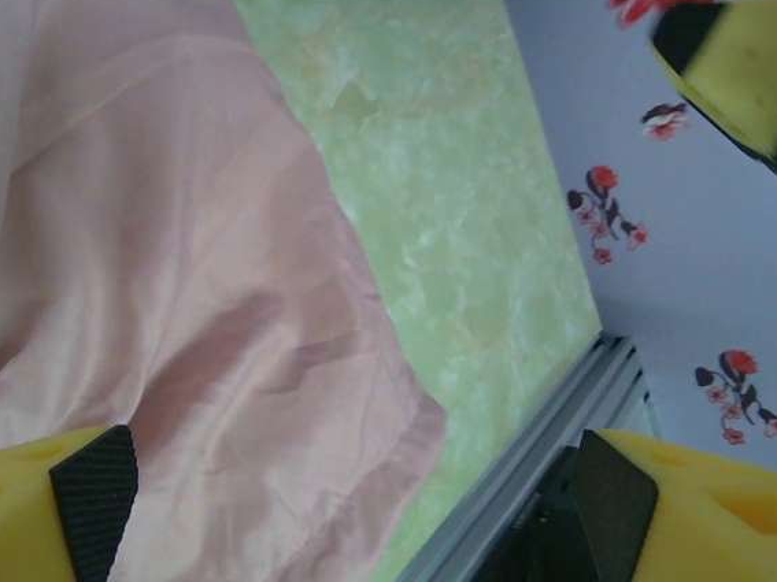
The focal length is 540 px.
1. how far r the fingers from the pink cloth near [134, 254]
13.3 centimeters
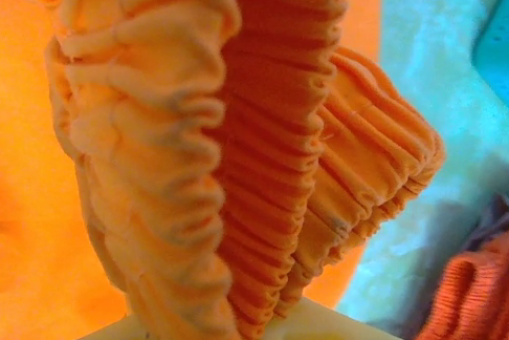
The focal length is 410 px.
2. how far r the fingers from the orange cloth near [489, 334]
32.1 centimeters
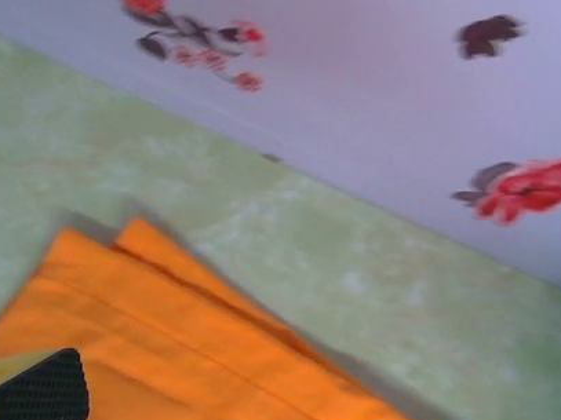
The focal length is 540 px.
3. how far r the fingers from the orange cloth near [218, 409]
29.9 centimeters
